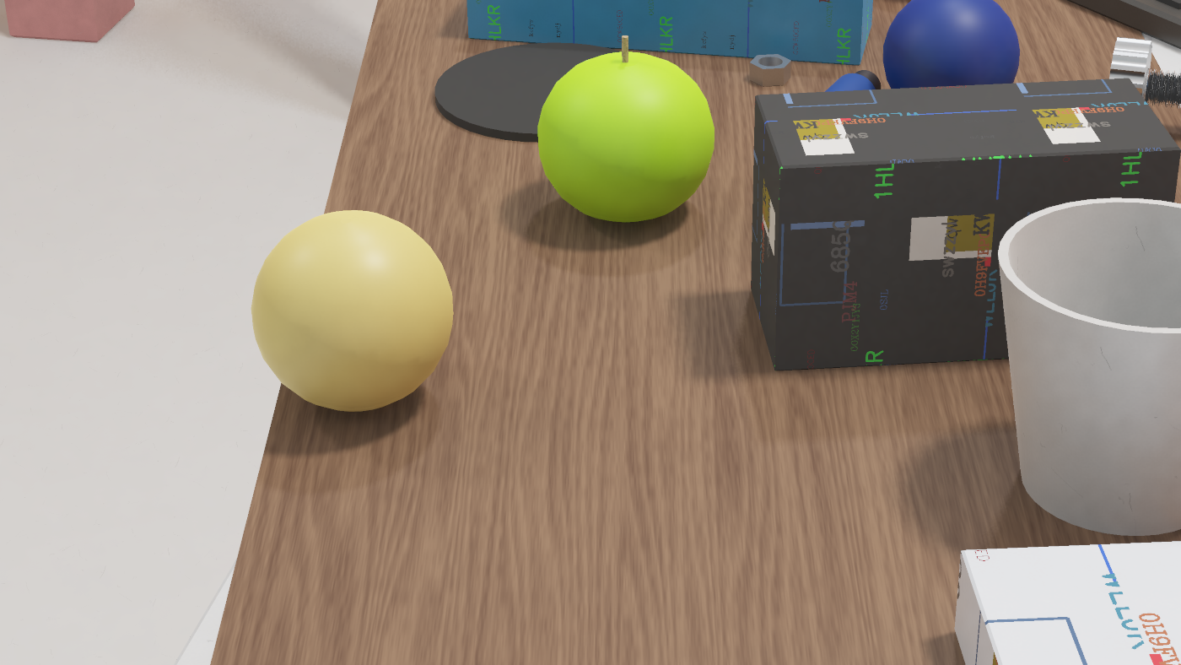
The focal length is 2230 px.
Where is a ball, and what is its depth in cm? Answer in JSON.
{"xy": [352, 310], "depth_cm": 70.9}
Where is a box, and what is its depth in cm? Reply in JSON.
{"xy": [925, 208], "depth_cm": 74.1}
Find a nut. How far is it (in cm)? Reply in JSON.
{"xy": [770, 70], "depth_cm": 97.8}
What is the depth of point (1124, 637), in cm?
59.0
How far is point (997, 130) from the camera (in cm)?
75.1
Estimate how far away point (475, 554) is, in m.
0.68
